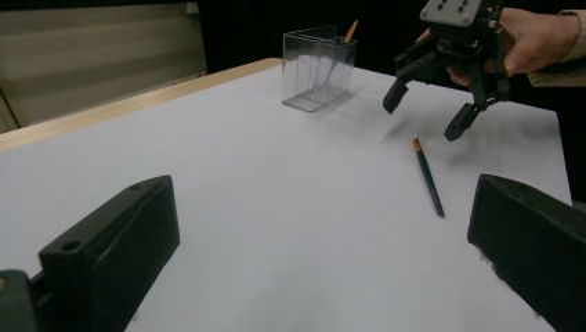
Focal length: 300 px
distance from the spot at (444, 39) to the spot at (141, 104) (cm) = 43.8
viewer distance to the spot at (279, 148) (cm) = 35.2
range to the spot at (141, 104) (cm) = 48.0
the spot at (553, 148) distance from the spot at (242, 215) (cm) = 42.1
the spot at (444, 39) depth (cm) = 32.2
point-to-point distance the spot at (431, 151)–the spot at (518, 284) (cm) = 32.2
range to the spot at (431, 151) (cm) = 37.1
